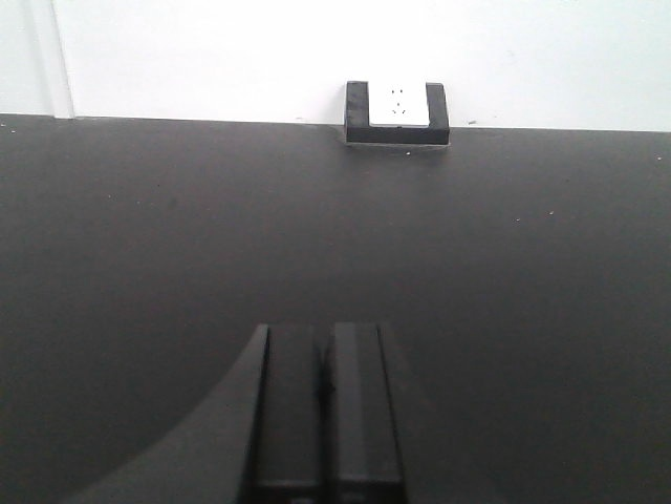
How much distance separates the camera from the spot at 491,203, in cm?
57.9 cm
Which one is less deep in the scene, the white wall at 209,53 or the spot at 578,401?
the spot at 578,401
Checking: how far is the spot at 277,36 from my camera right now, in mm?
759 mm
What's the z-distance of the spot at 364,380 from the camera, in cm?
9.4 cm
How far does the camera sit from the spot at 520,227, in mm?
528 mm
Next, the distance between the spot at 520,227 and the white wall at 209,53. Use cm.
51.1 cm
